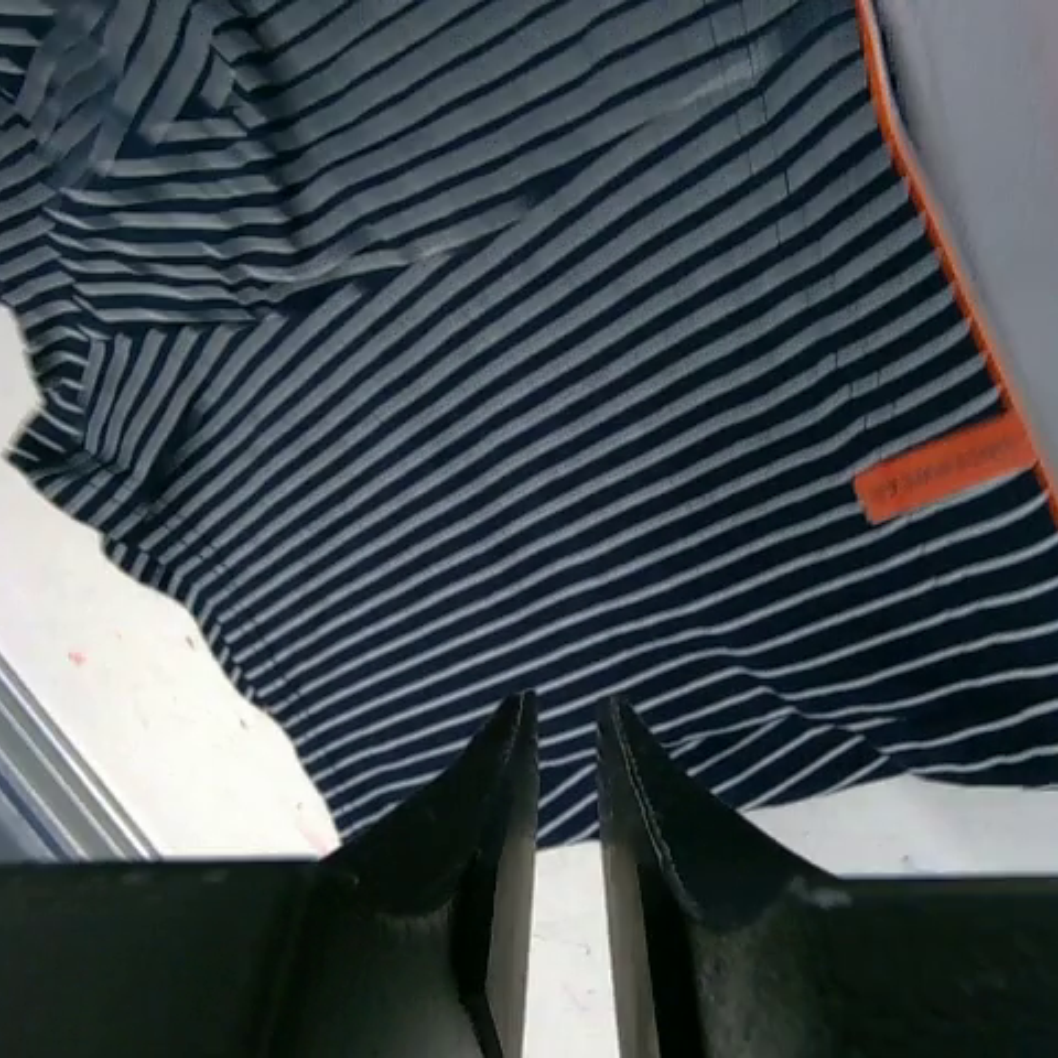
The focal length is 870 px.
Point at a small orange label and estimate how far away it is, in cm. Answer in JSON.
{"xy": [979, 452], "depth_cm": 15.4}
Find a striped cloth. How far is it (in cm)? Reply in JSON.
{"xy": [479, 340], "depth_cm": 18.9}
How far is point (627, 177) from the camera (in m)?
0.16
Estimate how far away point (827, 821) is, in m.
0.20
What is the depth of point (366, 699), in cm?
25.5
